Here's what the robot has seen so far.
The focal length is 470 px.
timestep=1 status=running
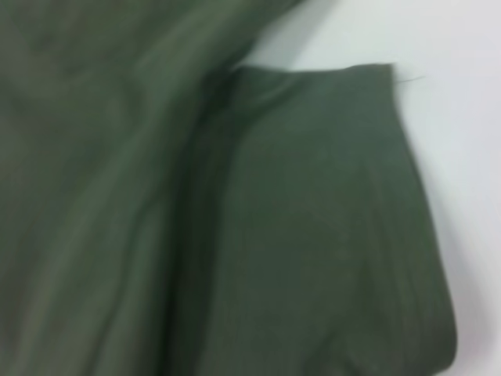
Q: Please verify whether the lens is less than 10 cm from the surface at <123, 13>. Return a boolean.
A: False
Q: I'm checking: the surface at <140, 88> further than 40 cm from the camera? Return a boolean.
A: False
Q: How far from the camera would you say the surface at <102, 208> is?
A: About 22.6 cm
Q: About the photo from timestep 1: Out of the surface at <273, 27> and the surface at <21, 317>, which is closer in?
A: The surface at <21, 317>
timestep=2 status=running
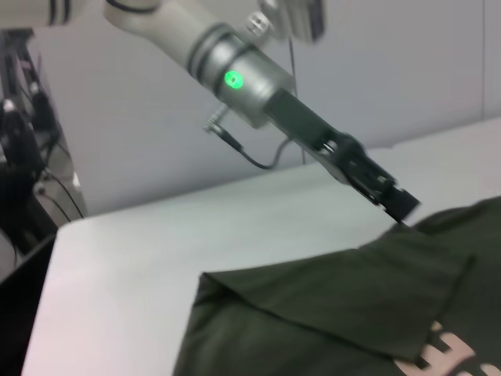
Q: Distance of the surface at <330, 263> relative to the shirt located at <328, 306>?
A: About 7.8 cm
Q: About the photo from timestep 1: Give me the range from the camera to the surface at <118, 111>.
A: About 24.3 cm
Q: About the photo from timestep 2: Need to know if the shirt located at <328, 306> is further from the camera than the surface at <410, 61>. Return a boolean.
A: False
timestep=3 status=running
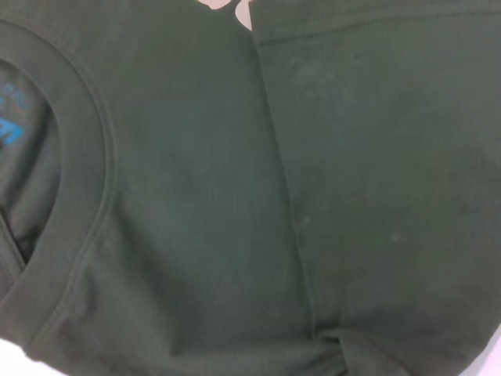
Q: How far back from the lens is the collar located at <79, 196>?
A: About 22.8 cm
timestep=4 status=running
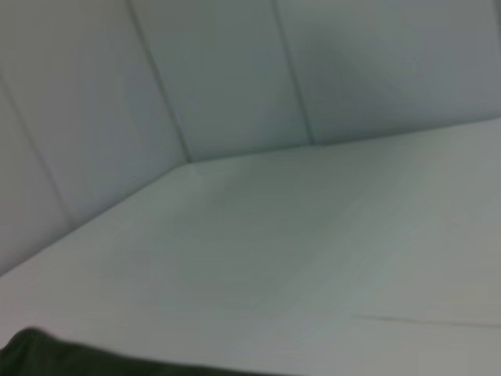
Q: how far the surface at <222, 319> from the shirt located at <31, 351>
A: About 22.2 cm
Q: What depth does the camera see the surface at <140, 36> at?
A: About 118.4 cm
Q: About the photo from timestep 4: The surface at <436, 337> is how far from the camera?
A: About 38.2 cm
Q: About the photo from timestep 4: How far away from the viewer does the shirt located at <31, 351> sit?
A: About 53.5 cm
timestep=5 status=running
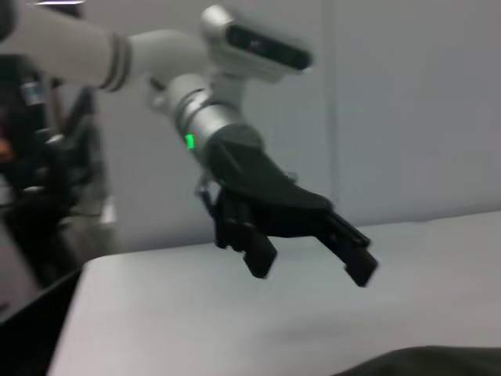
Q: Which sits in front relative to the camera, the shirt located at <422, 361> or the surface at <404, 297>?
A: The shirt located at <422, 361>
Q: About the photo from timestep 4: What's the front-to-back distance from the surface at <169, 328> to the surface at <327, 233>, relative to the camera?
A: About 10.8 cm
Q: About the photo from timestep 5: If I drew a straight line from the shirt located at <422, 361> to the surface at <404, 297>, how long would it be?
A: About 13.8 cm
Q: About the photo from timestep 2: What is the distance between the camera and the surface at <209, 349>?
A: About 41.5 cm
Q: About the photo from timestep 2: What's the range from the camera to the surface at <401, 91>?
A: About 89.8 cm
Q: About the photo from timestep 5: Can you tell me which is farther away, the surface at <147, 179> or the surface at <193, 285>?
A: The surface at <147, 179>
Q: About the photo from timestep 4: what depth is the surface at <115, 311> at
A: About 59.2 cm
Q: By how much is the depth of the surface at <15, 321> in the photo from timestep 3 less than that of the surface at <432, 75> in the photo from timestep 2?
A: 68.9 cm
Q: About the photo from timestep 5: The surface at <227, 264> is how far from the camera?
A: About 71.8 cm
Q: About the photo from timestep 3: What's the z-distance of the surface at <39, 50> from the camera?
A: About 24.0 cm
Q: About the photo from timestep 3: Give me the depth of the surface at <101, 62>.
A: About 23.8 cm
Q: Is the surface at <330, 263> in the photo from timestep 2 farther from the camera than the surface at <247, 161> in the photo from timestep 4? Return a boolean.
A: False
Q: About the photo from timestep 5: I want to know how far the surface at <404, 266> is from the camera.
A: About 67.4 cm
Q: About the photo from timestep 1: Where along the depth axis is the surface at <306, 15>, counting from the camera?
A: About 26.3 cm
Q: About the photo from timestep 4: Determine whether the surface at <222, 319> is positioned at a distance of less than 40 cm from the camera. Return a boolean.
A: False
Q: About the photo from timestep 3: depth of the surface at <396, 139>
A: About 22.6 cm
